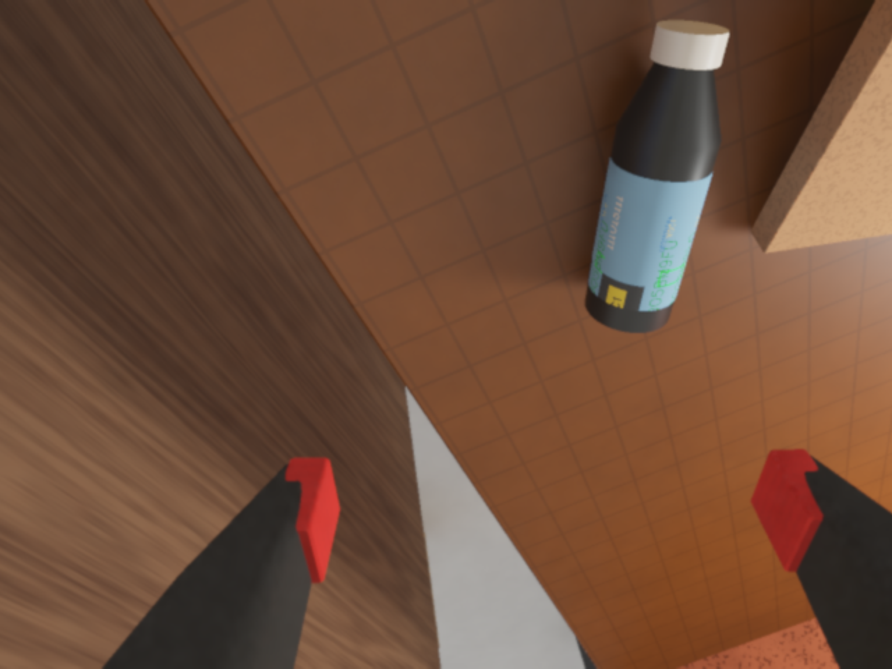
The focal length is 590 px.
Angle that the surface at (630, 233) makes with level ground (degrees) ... 44
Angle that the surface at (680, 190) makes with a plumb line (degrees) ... 90
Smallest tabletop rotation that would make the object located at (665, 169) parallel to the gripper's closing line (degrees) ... 88
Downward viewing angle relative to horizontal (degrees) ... 51
